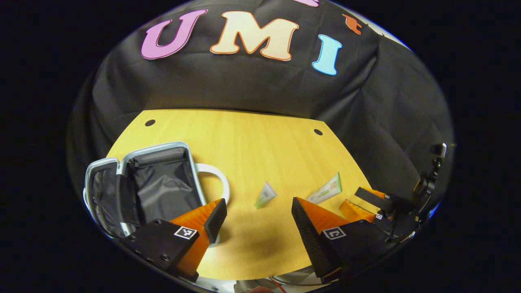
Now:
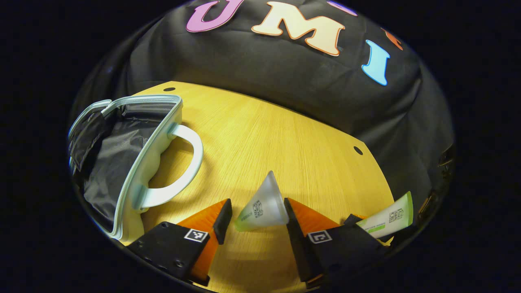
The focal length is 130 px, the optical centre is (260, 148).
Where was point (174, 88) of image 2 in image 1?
[154, 121]
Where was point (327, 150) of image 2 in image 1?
[293, 142]
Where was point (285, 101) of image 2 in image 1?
[251, 107]
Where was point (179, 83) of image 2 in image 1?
[153, 112]
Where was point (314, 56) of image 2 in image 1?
[269, 65]
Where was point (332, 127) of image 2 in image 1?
[294, 117]
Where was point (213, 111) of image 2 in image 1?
[203, 136]
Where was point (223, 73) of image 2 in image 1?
[193, 95]
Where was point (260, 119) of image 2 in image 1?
[239, 132]
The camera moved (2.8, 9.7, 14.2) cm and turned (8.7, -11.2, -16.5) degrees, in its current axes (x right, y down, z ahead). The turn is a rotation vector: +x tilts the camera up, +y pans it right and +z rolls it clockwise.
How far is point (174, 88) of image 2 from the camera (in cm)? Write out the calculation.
Same point in image 1: (154, 121)
Lens distortion: too large to triangulate
Depth by eye ~ 43.2 cm
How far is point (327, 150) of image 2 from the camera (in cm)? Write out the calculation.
Same point in image 1: (293, 142)
Lens distortion: too large to triangulate
Depth by eye ~ 36.5 cm
